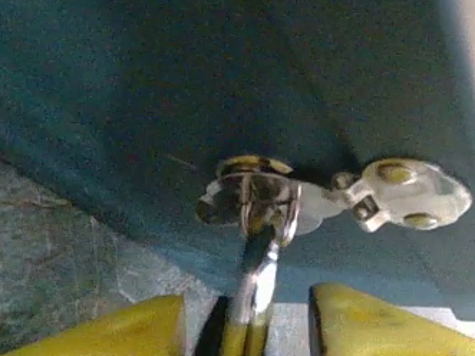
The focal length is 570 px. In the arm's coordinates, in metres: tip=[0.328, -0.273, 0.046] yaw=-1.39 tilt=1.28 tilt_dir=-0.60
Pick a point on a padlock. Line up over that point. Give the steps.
Padlock: pixel (256, 294)
Going straight down, the gripper lands at: (88, 314)
Error right in the image ≈ -0.014 m (measured parallel to the ground, though from here the point appears right of the landing spot)
Error up in the image ≈ 0.004 m
Image right, in the arm's axes = (cos(yaw), sin(yaw)) = (cos(-1.39), sin(-1.39)) = (0.180, -0.984)
Image up, in the arm's axes = (-sin(yaw), cos(yaw)) = (0.984, 0.180)
Move = error right * image right + error up * image up = -0.014 * (0.180, -0.984) + 0.004 * (0.984, 0.180) = (0.001, 0.014) m
Goal = tip + move = (0.328, -0.273) + (0.001, 0.014) = (0.329, -0.259) m
Distance to move = sqrt(0.001^2 + 0.014^2) = 0.014 m
Lined up before moving (within 0.02 m)? 0.014 < 0.02, so yes
